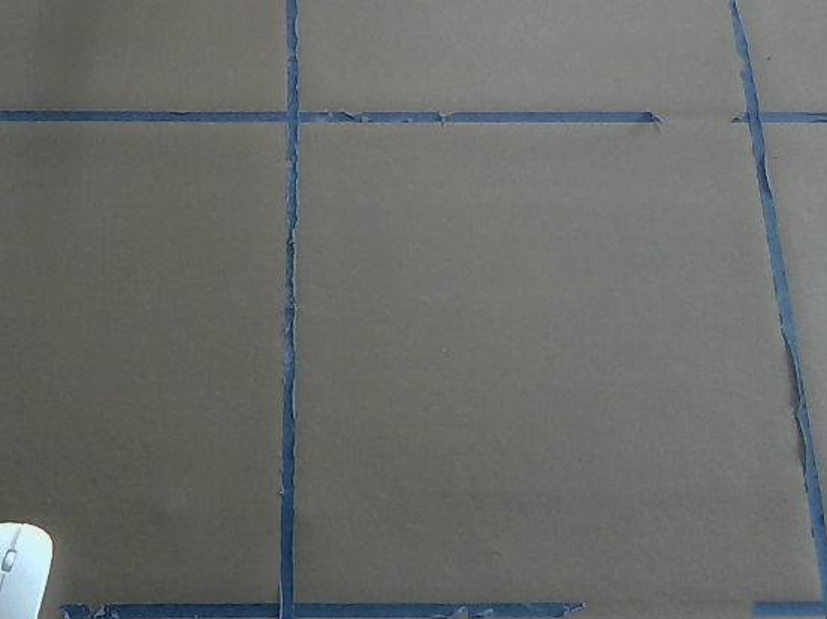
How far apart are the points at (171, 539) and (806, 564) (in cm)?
46.9
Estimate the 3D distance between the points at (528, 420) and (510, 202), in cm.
18.3
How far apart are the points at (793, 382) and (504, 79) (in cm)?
34.1
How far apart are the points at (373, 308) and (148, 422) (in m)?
0.198
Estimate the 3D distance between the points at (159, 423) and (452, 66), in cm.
39.6
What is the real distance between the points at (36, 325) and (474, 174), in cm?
38.1
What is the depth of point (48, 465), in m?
0.792
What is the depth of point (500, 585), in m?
0.765
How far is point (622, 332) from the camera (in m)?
0.831
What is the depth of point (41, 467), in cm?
79.0
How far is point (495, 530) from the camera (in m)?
0.782
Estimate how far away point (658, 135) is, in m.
0.896
